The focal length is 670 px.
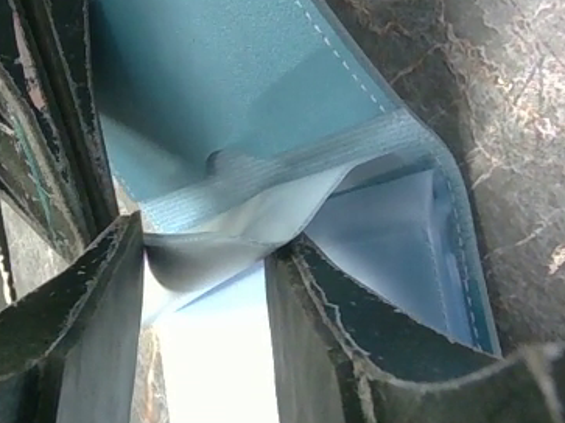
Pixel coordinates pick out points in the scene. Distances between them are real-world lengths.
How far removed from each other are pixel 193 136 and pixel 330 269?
0.07 m

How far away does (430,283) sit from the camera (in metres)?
0.14

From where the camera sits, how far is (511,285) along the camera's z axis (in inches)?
5.50

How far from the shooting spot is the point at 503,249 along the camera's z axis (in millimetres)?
140

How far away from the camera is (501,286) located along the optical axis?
0.462 feet

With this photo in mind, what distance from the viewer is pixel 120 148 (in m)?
0.18

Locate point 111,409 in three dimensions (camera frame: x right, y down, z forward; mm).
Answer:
(-26, 29, 101)

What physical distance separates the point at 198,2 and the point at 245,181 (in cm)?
4.5

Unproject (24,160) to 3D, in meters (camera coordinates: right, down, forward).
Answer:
(-0.062, -0.012, 0.156)

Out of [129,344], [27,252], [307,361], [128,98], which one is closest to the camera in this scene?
[307,361]

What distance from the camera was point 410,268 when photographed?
148 mm

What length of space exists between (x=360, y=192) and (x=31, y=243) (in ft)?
0.58

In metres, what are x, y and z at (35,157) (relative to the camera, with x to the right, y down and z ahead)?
(-0.057, -0.012, 0.151)

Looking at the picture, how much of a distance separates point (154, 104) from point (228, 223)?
35 millimetres

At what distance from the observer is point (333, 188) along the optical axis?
5.81 inches

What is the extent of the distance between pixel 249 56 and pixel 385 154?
0.123 ft

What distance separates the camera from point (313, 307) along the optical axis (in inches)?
3.69

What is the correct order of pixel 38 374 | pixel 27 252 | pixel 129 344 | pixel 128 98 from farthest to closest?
pixel 27 252, pixel 128 98, pixel 129 344, pixel 38 374

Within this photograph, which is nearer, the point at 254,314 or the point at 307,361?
the point at 307,361

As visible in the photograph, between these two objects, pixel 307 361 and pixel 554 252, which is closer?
pixel 307 361

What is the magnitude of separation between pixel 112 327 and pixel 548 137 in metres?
0.09

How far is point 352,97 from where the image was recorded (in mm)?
149

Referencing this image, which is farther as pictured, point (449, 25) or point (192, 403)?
point (192, 403)
